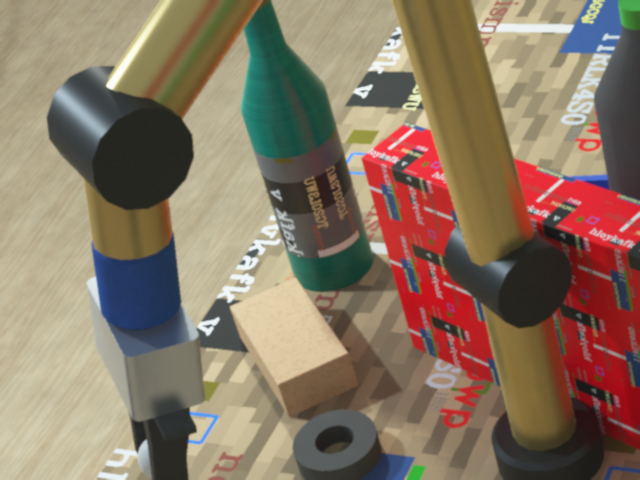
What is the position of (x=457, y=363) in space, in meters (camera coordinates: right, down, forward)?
(0.114, 0.103, 1.454)

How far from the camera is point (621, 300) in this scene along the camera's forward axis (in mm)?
1237

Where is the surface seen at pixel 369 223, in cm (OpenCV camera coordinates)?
(4.7, -1.6, 165.0)

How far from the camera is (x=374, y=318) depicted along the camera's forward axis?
1536 millimetres

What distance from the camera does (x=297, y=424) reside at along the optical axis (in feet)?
4.757

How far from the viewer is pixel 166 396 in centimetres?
106.5

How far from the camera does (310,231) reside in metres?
1.541

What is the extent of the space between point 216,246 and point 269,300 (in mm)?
1253

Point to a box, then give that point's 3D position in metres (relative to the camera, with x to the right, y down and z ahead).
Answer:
(294, 347), at (-0.021, 0.090, 1.470)

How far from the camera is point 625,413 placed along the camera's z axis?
1.317 m

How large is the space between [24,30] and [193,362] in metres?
2.580

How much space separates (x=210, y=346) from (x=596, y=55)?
0.525 m

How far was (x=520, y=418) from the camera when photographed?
1.294 metres

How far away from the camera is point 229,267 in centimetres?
272.2

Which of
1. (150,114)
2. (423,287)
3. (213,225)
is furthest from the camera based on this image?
(213,225)

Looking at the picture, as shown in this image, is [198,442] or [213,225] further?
[213,225]

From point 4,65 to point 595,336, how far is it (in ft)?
7.681

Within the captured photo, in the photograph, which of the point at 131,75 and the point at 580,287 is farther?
the point at 580,287
